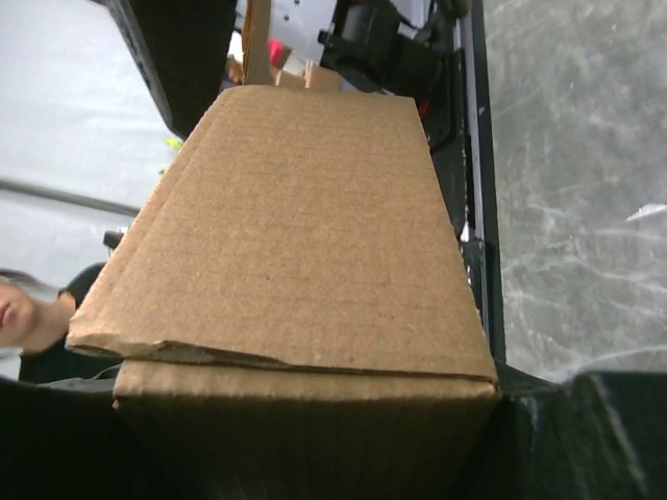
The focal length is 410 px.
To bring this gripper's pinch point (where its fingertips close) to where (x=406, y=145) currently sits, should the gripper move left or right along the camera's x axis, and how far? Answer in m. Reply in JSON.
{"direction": "right", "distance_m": 0.019}

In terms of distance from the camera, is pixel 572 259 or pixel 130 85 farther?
pixel 130 85

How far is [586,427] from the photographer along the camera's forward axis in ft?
0.103

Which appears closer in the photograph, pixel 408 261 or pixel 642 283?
pixel 408 261

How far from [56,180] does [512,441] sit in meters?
2.539

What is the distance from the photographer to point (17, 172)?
2.019 metres

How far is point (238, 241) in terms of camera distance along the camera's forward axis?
0.063 m

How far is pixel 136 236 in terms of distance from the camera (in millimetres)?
63

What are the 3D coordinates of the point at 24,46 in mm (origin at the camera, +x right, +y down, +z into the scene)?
(-1643, -1044, 2106)

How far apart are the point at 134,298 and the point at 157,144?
100.01 inches

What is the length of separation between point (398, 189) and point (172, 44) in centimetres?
9.8

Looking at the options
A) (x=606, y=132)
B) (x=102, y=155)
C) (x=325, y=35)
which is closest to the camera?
(x=606, y=132)

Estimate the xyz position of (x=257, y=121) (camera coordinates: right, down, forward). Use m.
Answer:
(-0.019, -0.029, 0.093)

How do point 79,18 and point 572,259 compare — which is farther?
point 79,18

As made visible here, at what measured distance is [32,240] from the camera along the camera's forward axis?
6.575 ft

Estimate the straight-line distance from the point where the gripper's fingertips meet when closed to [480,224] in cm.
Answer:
27.0

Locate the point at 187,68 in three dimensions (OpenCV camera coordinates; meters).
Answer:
(-0.050, -0.058, 0.131)

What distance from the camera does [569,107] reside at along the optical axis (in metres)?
0.316

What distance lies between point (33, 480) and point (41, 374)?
1.144 metres

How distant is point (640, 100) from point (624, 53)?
43 millimetres

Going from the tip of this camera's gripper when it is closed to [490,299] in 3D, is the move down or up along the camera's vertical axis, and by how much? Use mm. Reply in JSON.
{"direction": "down", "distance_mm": 26}

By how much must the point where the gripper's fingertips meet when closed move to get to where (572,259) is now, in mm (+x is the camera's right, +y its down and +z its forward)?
(167, -10, 136)

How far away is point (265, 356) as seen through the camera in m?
0.048

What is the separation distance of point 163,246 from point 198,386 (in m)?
0.024

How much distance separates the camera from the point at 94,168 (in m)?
2.157

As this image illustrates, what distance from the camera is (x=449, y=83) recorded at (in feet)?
1.498

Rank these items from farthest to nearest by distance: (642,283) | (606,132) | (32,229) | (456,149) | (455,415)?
(32,229) > (456,149) > (606,132) > (642,283) > (455,415)
